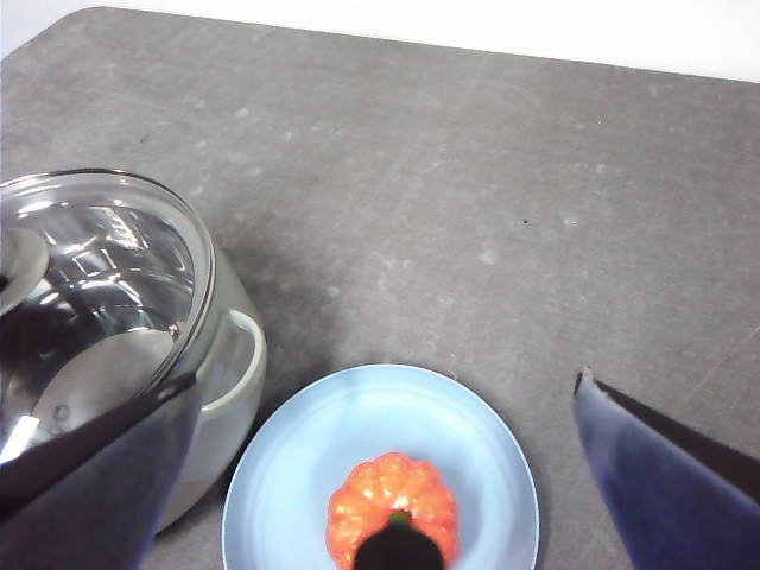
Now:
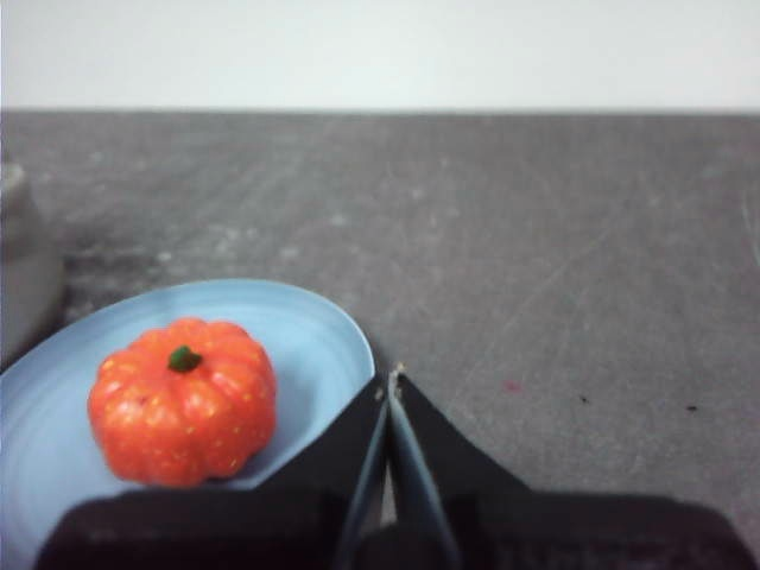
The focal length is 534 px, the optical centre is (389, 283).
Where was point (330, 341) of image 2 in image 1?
[493, 446]
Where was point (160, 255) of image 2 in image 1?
[330, 289]
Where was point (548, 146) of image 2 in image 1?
[720, 152]
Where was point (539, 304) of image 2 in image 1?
[685, 419]
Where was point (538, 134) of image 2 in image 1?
[712, 126]
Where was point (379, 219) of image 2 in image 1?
[530, 260]
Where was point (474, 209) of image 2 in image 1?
[629, 259]
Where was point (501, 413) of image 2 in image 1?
hidden
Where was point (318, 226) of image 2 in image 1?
[470, 263]
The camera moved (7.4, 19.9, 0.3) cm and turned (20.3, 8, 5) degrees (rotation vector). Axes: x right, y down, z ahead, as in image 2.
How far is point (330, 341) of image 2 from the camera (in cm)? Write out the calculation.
Match in image 1: (493, 446)
Lens distortion: small
Corrected for the turn = (493, 446) rotated by (-20.3, -8, -5) degrees = (454, 674)
Parallax in y = 674 - 341 = 333 px
Pixels from centre = 674 - 283 = 391 px
Depth = (focal length * move down - pixels from centre * move ahead) / parallax = (534 * 19.9 - 391 * 0.3) / 333 = (10626.6 - 117.3) / 333 = 10509.3 / 333 = 31.6 cm
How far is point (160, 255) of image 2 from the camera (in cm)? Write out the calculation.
Match in image 1: (330, 289)
Lens distortion: small
Corrected for the turn = (330, 289) rotated by (-20.3, -8, -5) degrees = (255, 500)
Parallax in y = 500 - 255 = 245 px
Pixels from centre = 500 - 283 = 217 px
Depth = (focal length * move down - pixels from centre * move ahead) / parallax = (534 * 19.9 - 217 * 0.3) / 245 = (10626.6 - 65.1) / 245 = 10561.5 / 245 = 43.1 cm
